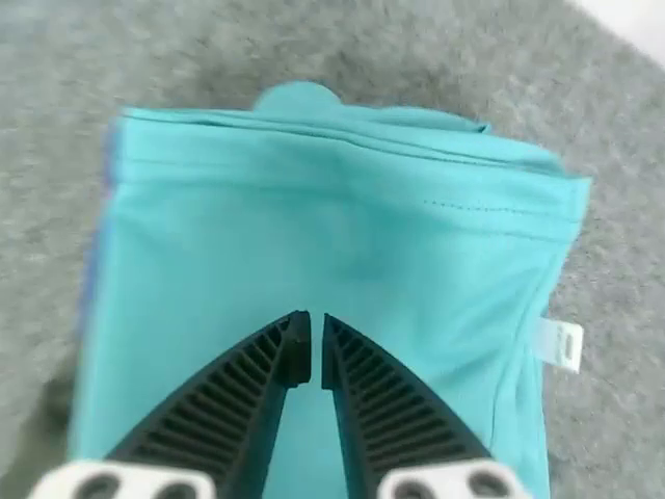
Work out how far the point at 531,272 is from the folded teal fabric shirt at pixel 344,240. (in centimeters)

A straight line from the point at 531,272 to the folded teal fabric shirt at pixel 344,240 would be 8.3cm long.

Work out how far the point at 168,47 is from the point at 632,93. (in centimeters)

A straight line from the point at 168,47 to the point at 632,93 would be 23.8cm long.

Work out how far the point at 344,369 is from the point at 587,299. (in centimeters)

A straight line from the point at 344,369 to the point at 587,299 would be 16.7cm long.

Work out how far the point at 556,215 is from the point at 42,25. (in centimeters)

A straight line from the point at 556,215 to the point at 42,25 would be 26.4cm long.

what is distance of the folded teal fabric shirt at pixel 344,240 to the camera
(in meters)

The z-distance from the camera to the folded teal fabric shirt at pixel 344,240 is 0.200m.

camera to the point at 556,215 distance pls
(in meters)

Along the camera's viewing axis, the point at 556,215 is 0.204m out.

